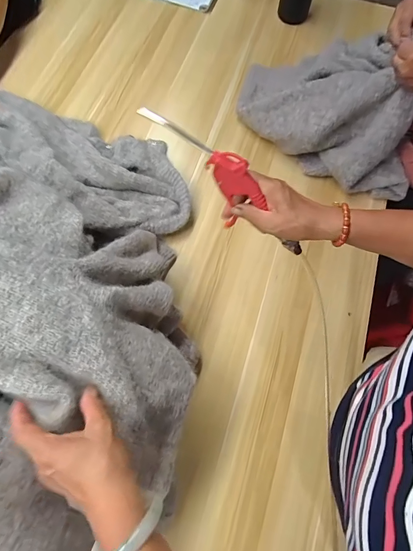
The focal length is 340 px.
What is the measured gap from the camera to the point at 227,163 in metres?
0.389

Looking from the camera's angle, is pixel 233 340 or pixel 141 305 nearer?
pixel 141 305

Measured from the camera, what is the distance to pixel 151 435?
41.5cm

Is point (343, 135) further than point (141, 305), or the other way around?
point (343, 135)

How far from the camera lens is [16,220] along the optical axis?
0.440 metres

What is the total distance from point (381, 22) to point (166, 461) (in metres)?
1.253

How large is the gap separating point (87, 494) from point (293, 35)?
3.555 feet

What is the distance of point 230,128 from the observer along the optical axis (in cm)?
85.7

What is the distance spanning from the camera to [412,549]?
213 mm

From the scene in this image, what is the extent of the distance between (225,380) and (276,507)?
21.1 cm

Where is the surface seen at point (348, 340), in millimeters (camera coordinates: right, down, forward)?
(269, 121, 649)

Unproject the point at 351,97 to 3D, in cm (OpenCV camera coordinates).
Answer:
(27.2, -33.4, 60.9)

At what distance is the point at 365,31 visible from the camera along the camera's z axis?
985mm

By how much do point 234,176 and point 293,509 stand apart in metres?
0.537

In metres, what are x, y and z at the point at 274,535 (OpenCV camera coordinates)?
(0.108, 0.409, 0.568)

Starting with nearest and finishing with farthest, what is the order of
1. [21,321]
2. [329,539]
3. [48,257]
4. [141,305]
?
1. [21,321]
2. [48,257]
3. [141,305]
4. [329,539]

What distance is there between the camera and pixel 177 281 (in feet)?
2.193

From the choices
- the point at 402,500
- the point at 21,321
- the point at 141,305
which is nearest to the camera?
the point at 402,500

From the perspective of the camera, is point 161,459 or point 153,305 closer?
point 161,459

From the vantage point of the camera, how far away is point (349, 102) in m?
0.612

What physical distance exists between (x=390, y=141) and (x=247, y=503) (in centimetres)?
69.9

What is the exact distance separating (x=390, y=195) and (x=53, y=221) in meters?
0.660

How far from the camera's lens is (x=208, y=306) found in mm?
661
